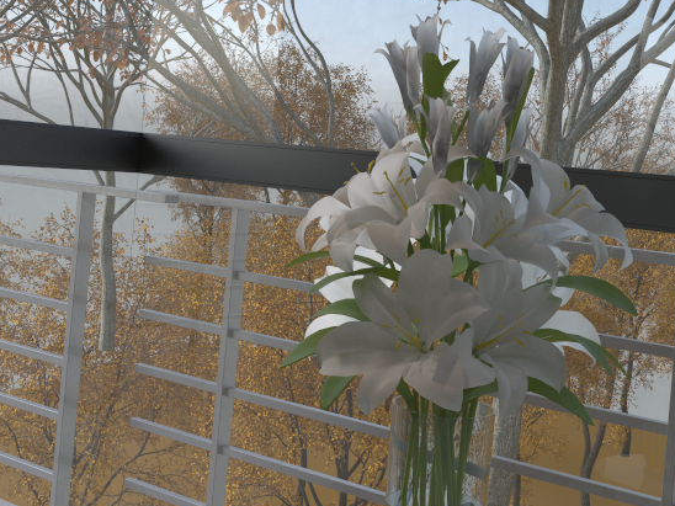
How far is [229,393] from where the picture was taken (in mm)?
7034

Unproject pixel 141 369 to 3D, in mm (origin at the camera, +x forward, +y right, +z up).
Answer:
(7361, -1288, -762)

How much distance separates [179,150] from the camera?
245 cm

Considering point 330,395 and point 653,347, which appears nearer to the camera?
point 330,395

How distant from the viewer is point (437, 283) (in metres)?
1.35

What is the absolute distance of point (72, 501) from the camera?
56.7m

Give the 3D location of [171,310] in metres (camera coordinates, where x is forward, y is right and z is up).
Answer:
(52.76, -7.83, -2.70)

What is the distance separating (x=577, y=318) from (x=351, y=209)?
378 millimetres

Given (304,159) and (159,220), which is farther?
(159,220)

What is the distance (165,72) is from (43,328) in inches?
1697

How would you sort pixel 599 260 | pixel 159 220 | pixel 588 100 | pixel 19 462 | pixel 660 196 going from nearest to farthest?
pixel 599 260
pixel 660 196
pixel 159 220
pixel 19 462
pixel 588 100

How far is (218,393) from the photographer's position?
23.5 ft

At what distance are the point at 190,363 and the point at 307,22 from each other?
47805 mm

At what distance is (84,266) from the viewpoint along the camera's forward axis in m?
7.44

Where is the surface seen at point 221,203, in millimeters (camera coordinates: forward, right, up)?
(7396, -780, 335)

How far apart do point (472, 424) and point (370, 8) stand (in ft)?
11.1

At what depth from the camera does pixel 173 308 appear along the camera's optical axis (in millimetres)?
54811

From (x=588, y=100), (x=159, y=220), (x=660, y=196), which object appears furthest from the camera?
(x=588, y=100)

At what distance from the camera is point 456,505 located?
145 cm

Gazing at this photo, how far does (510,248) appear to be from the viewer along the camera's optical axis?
138cm

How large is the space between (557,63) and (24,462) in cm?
870

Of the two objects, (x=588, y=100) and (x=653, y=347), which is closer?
(x=653, y=347)

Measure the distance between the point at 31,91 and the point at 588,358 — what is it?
1890 inches
